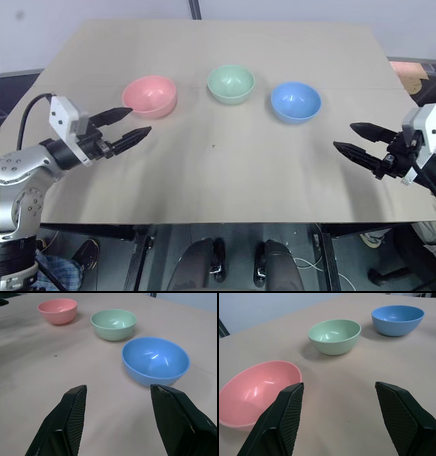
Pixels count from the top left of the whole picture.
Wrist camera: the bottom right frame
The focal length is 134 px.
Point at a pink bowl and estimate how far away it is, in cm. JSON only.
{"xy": [256, 391], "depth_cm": 25.8}
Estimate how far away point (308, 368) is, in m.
0.309
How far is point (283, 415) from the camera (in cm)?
6.1
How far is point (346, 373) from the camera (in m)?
0.278
